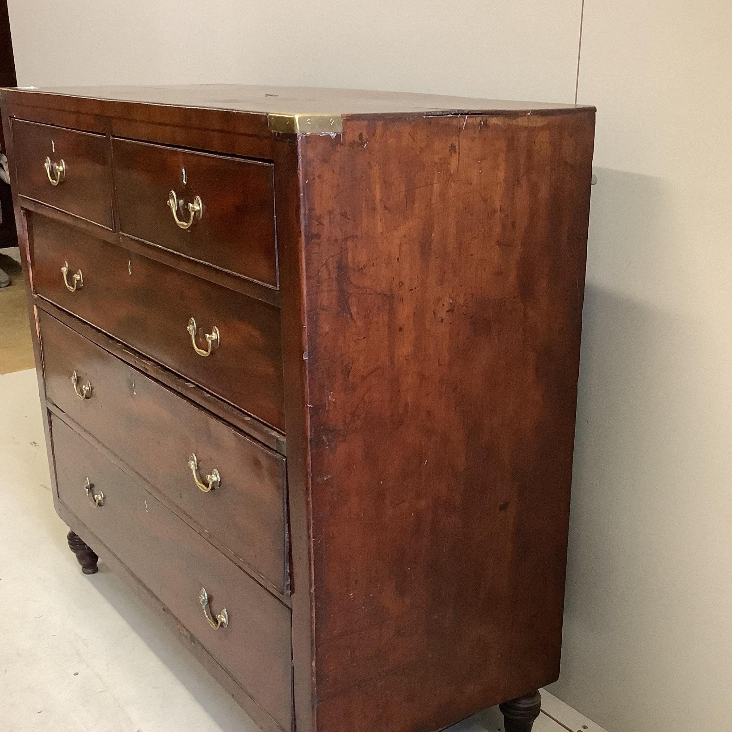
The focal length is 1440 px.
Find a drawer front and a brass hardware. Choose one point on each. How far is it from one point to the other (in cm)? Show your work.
Drawer front: at (183, 571), depth ~ 250.9 cm
Brass hardware: at (305, 123), depth ~ 188.5 cm
Difference in the image plane ~ 68.7 cm
Depth difference = 250.9 - 188.5 = 62.4 cm
Total distance = sqrt(difference in the image plane**2 + depth difference**2) = sqrt(68.7**2 + 62.4**2) = 92.8 cm
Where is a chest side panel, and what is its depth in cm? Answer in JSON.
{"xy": [440, 417], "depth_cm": 215.2}
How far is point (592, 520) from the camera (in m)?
2.526
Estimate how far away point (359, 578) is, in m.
2.151
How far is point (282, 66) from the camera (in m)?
3.137
